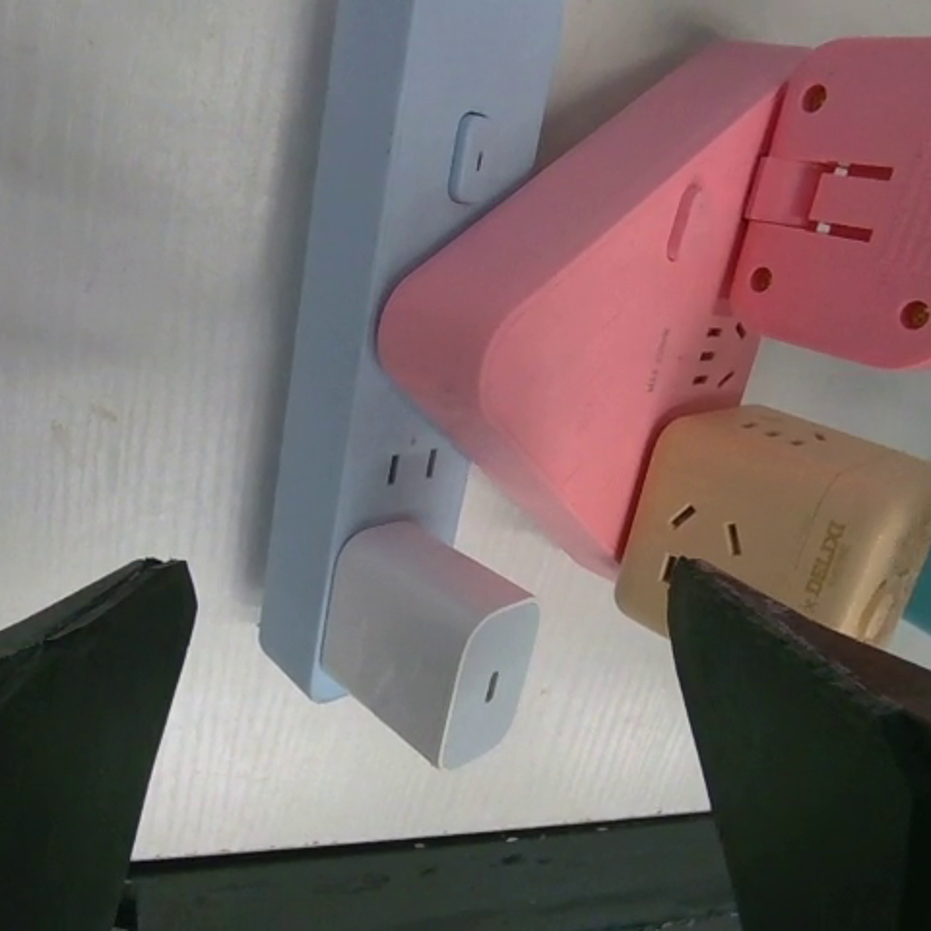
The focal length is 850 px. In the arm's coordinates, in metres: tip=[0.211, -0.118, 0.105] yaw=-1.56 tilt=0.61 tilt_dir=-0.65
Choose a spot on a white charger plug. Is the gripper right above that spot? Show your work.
White charger plug: at (433, 641)
Spot straight below the gripper: (338, 473)
Gap right in the image ≈ 0.010 m
Gap up in the image ≈ -0.029 m
Image right, in the arm's axes = (cos(yaw), sin(yaw)) = (cos(-1.56), sin(-1.56)) = (0.011, -1.000)
Image up, in the arm's axes = (-sin(yaw), cos(yaw)) = (1.000, 0.011)
Move = gap right * image right + gap up * image up = 0.010 * (0.011, -1.000) + (-0.029) * (1.000, 0.011) = (-0.029, -0.010) m
Goal = tip + move = (0.211, -0.118) + (-0.029, -0.010) = (0.182, -0.128) m
Distance to move = sqrt((-0.029)^2 + (-0.010)^2) = 0.031 m
Lined up (within 0.02 m)? 0.031 >= 0.02, so no
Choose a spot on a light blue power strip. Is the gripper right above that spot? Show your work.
Light blue power strip: at (348, 321)
Spot straight below the gripper: (338, 473)
Gap right in the image ≈ 0.004 m
Gap up in the image ≈ 0.034 m
Image right, in the arm's axes = (cos(yaw), sin(yaw)) = (cos(-1.56), sin(-1.56)) = (0.011, -1.000)
Image up, in the arm's axes = (-sin(yaw), cos(yaw)) = (1.000, 0.011)
Move = gap right * image right + gap up * image up = 0.004 * (0.011, -1.000) + 0.034 * (1.000, 0.011) = (0.034, -0.004) m
Goal = tip + move = (0.211, -0.118) + (0.034, -0.004) = (0.245, -0.122) m
Distance to move = sqrt(0.034^2 + (-0.004)^2) = 0.034 m
Lined up (within 0.02 m)? 0.034 >= 0.02, so no
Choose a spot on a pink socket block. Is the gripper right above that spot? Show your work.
Pink socket block: at (608, 369)
Spot straight below the gripper: (338, 473)
Gap right in the image ≈ 0.056 m
Gap up in the image ≈ 0.023 m
Image right, in the arm's axes = (cos(yaw), sin(yaw)) = (cos(-1.56), sin(-1.56)) = (0.011, -1.000)
Image up, in the arm's axes = (-sin(yaw), cos(yaw)) = (1.000, 0.011)
Move = gap right * image right + gap up * image up = 0.056 * (0.011, -1.000) + 0.023 * (1.000, 0.011) = (0.024, -0.056) m
Goal = tip + move = (0.211, -0.118) + (0.024, -0.056) = (0.235, -0.174) m
Distance to move = sqrt(0.024^2 + (-0.056)^2) = 0.061 m
Lined up (within 0.02 m)? 0.061 >= 0.02, so no
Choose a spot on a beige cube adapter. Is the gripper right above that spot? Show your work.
Beige cube adapter: at (782, 524)
Spot straight below the gripper: (338, 473)
Gap right in the image ≈ 0.089 m
Gap up in the image ≈ -0.009 m
Image right, in the arm's axes = (cos(yaw), sin(yaw)) = (cos(-1.56), sin(-1.56)) = (0.011, -1.000)
Image up, in the arm's axes = (-sin(yaw), cos(yaw)) = (1.000, 0.011)
Move = gap right * image right + gap up * image up = 0.089 * (0.011, -1.000) + (-0.009) * (1.000, 0.011) = (-0.008, -0.089) m
Goal = tip + move = (0.211, -0.118) + (-0.008, -0.089) = (0.203, -0.207) m
Distance to move = sqrt((-0.008)^2 + (-0.089)^2) = 0.089 m
Lined up (within 0.02 m)? 0.089 >= 0.02, so no
